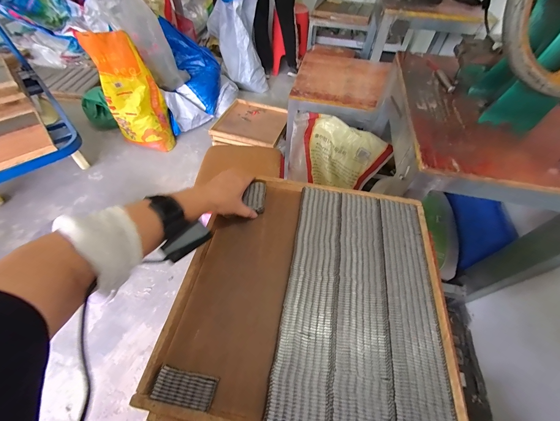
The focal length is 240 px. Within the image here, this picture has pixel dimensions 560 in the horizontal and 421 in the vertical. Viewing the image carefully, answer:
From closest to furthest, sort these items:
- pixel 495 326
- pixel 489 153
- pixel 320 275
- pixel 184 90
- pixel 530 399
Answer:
pixel 320 275, pixel 489 153, pixel 530 399, pixel 495 326, pixel 184 90

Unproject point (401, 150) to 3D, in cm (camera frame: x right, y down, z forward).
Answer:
(31.8, -15.6, 62.1)

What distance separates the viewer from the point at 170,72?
1.487 meters

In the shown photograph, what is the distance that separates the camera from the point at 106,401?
81.6 cm

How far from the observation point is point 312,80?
1.168 metres

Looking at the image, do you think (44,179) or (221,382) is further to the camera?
(44,179)

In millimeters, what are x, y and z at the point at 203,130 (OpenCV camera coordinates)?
(-560, -582, 1728)

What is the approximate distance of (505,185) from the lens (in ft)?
1.577

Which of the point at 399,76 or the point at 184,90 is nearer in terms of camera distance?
the point at 399,76

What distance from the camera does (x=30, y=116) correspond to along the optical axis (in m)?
1.245

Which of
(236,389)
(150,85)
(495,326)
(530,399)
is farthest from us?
(150,85)

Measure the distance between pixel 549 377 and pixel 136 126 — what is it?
208.0 cm

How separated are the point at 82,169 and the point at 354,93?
1640mm

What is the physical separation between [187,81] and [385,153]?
1378 mm

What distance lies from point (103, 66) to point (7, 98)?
0.527 meters

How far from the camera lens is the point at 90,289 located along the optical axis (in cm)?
27.2

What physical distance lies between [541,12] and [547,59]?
0.442ft

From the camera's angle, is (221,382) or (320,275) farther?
(320,275)

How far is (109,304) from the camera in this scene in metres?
1.016

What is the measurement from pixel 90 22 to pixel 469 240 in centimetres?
224.0

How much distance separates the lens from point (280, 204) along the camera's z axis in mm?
491

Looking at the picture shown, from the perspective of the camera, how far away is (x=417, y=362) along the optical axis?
323 millimetres

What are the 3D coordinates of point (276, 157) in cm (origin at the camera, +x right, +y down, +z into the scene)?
(-1.5, -20.7, 91.9)
